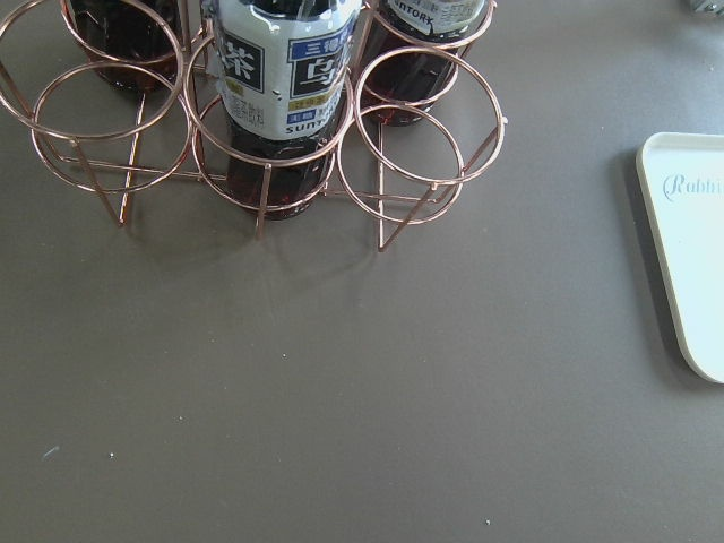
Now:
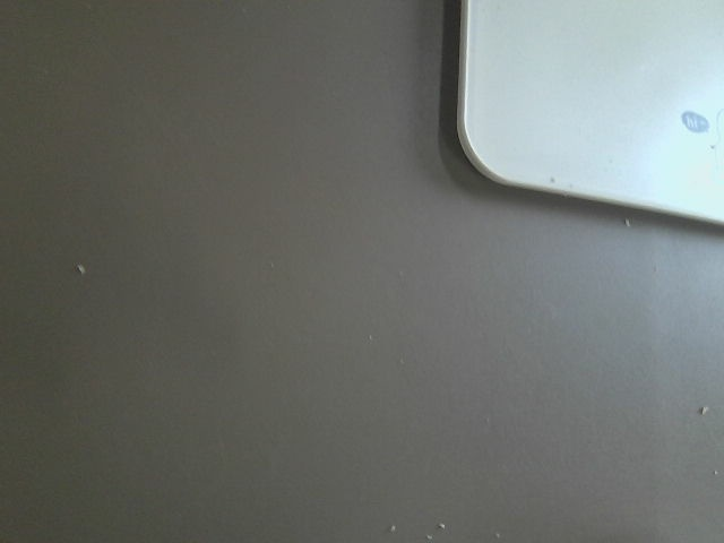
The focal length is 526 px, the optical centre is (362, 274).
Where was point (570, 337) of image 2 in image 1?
out of view
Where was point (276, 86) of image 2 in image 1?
[560, 353]
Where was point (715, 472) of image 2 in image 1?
out of view
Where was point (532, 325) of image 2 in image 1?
out of view
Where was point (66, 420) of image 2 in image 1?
out of view
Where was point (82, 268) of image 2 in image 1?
[489, 518]
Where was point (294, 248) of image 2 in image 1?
[601, 468]
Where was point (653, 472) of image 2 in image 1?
out of view
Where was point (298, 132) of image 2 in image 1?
[581, 382]
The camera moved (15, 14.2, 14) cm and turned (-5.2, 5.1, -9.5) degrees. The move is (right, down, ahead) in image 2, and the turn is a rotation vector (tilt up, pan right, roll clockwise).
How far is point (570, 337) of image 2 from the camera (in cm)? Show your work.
Same point in image 1: out of view, so can't triangulate
Depth ≈ 32.0 cm
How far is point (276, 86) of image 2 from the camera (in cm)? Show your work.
Same point in image 1: (560, 353)
Lens distortion: small
Without the rotation = (560, 353) rotated by (5.2, -5.1, 9.5) degrees = (495, 330)
Parallax in y = 330 - 86 = 244 px
Pixels from centre = 330 - 274 = 56 px
Depth = (focal length × move down - pixels from centre × move ahead) / parallax = (526 × 14.2 - 56 × 14) / 244 = (7469.2 - 784) / 244 = 6685.2 / 244 = 27.4 cm
